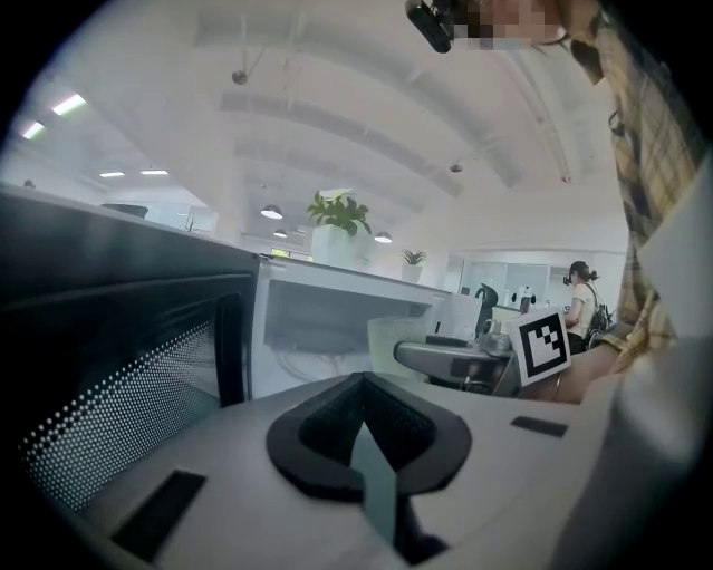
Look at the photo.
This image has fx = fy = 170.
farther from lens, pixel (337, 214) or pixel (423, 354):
pixel (337, 214)
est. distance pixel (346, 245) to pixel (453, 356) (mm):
232
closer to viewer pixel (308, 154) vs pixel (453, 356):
pixel (453, 356)
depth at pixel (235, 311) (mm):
145
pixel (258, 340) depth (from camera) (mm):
202
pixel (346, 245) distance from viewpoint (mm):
292
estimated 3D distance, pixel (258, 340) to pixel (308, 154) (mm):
4197
